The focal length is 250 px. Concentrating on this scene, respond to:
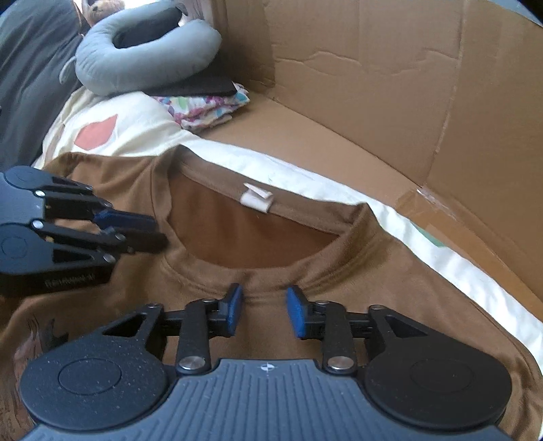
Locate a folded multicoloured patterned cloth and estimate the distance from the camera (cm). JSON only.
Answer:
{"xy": [210, 105], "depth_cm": 35.2}

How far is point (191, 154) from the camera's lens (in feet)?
0.826

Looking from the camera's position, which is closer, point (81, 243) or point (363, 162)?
point (81, 243)

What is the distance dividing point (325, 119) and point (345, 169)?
112 mm

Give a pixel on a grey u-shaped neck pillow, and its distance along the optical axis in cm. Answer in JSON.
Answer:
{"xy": [146, 50], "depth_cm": 28.4}

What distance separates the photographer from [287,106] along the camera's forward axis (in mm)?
401

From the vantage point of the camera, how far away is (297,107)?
1.254 ft

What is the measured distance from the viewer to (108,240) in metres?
0.139

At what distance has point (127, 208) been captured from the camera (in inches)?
8.59

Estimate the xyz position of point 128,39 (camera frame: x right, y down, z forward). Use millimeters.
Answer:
(-259, -347, 306)

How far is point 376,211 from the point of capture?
205mm

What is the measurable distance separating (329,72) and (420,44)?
0.147m

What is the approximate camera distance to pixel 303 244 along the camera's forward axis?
0.603 ft

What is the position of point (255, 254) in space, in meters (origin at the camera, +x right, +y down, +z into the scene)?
(-0.011, 0.019, 0.183)

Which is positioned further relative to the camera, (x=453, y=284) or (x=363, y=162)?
(x=363, y=162)

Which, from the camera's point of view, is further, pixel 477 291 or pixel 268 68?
pixel 268 68

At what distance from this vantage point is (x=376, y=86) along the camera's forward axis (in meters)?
0.239

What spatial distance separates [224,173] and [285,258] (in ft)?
0.354

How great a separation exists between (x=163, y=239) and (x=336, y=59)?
294 mm
